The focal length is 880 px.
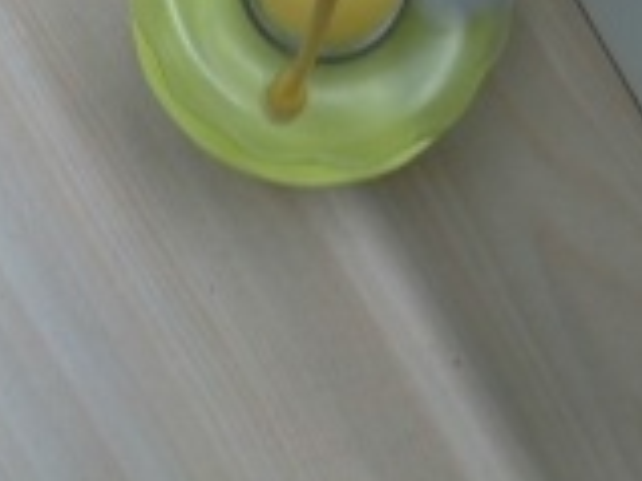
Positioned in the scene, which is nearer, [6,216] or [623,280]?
[6,216]

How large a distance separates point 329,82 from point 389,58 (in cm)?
1.4

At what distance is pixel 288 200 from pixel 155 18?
0.237ft

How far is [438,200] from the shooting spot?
9.86 inches

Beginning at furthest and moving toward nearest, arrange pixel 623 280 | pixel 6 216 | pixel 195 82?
pixel 623 280, pixel 6 216, pixel 195 82

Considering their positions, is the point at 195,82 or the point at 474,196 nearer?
the point at 195,82

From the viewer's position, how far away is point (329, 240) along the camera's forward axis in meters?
0.246

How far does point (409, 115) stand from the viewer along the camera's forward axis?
7.80 inches

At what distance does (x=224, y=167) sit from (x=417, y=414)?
87mm

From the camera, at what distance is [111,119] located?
0.782ft

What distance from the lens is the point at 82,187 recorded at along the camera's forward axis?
0.776 feet

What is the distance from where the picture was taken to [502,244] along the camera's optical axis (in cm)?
25.3

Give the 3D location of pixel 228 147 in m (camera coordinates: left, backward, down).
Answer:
(0.022, -0.199, -0.021)

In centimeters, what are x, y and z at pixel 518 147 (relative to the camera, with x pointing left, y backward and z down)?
(-5.4, -25.4, -2.6)

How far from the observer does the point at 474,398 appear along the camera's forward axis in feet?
0.822

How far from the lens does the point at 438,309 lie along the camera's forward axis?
0.250 meters

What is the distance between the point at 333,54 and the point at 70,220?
0.091 metres

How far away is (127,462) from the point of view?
9.32 inches

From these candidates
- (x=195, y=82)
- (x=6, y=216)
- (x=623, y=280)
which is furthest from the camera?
(x=623, y=280)

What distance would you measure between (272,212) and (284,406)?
2.11 inches

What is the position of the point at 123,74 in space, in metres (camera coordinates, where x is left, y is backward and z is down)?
(0.055, -0.239, -0.046)
